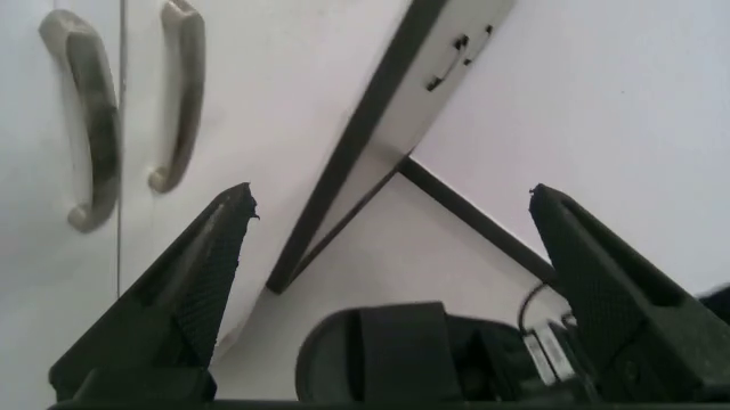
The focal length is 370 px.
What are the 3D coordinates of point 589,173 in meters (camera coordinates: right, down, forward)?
(0.706, -0.114, 1.139)

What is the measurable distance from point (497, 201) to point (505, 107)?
0.29 m

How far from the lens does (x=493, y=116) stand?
1.13 m

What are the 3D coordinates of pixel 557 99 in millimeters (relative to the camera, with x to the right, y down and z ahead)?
(571, -325, 1073)

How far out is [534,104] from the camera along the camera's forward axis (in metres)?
1.11

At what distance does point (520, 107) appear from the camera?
1126 millimetres

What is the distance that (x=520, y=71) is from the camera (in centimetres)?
104.3

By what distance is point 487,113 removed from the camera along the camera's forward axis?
1130mm

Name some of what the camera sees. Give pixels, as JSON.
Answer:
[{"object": "handles", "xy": [92, 136]}]

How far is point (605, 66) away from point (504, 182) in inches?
16.23

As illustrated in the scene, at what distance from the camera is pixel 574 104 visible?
3.515 ft

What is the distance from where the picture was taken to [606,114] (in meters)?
1.03

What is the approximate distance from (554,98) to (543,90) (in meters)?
0.04

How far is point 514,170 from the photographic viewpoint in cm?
118.7
